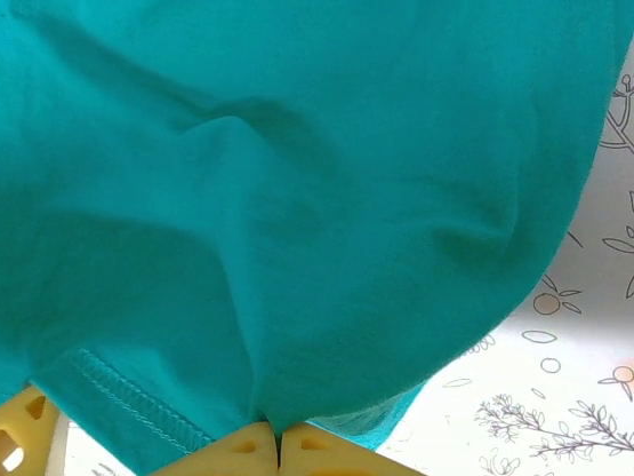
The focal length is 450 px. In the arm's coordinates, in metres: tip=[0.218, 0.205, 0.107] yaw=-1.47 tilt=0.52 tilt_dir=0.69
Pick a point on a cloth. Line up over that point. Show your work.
Cloth: at (234, 214)
Where the gripper would land: (339, 363)
Offset right in the picture ≈ -0.039 m
Offset up in the picture ≈ 0.058 m
Picture right, in the arm's axes = (cos(yaw), sin(yaw)) = (cos(-1.47), sin(-1.47)) = (0.101, -0.995)
Picture up, in the arm's axes = (-sin(yaw), cos(yaw)) = (0.995, 0.101)
Move = offset right · picture right + offset up · picture up = -0.039 · (0.101, -0.995) + 0.058 · (0.995, 0.101) = (0.054, 0.045) m
New position = tip + move = (0.218, 0.205) + (0.054, 0.045) = (0.272, 0.250) m
Distance to move = √(0.054² + 0.045²) = 0.070 m
Lined up already (within 0.02 m)? 0.070 ≥ 0.02, so no
